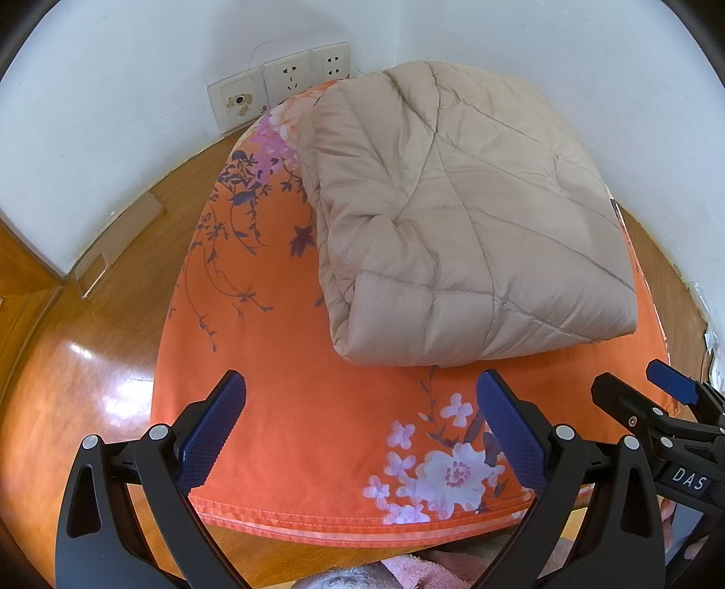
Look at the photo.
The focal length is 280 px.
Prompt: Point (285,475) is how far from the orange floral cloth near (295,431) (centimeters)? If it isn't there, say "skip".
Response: 3.3

